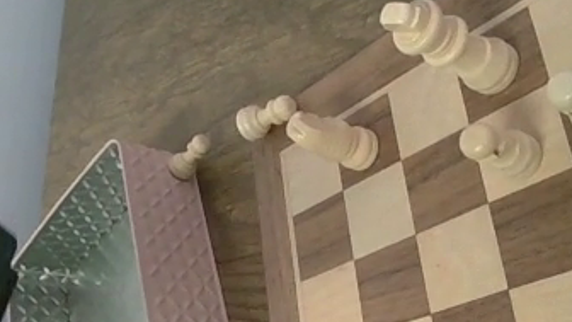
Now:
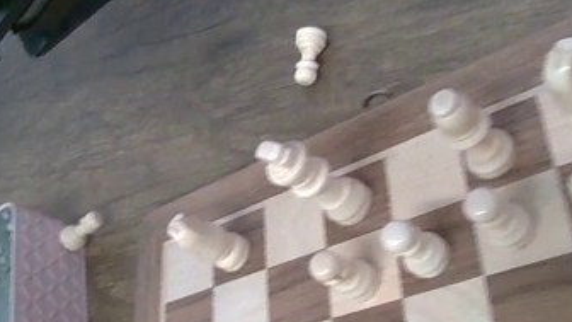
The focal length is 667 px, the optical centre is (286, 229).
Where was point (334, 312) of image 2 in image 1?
[490, 196]
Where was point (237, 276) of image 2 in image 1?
[368, 174]
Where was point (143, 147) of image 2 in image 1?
[239, 58]
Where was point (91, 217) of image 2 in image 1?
[197, 141]
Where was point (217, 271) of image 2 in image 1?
[344, 172]
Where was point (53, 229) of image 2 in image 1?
[161, 159]
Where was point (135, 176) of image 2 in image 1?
[236, 90]
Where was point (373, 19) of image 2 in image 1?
out of view
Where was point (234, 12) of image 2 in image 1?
out of view
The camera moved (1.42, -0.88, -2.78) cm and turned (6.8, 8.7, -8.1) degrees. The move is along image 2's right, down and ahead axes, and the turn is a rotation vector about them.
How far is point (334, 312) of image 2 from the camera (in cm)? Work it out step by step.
In image 1: (490, 196)
Lens distortion: small
With the camera's turn undone = (490, 196) rotated by (-6.8, -8.7, 8.1) degrees = (381, 296)
Shift in x = 381 - 334 = 47 px
Pixels from centre = 381 - 286 = 95 px
Depth = (focal length * move right - pixels from centre * move ahead) / shift = (667 * 1.42 - 95 * (-2.78)) / 47 = (947.14 - (-264.1)) / 47 = 1211.24 / 47 = 25.8 cm
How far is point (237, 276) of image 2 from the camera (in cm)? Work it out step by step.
In image 1: (368, 174)
Lens distortion: small
With the camera's turn undone = (368, 174) rotated by (-6.8, -8.7, 8.1) degrees = (268, 258)
Shift in x = 268 - 237 = 31 px
Pixels from centre = 268 - 286 = -18 px
Depth = (focal length * move right - pixels from centre * move ahead) / shift = (667 * 1.42 - (-18) * (-2.78)) / 31 = (947.14 - 50.04) / 31 = 897.1 / 31 = 28.9 cm
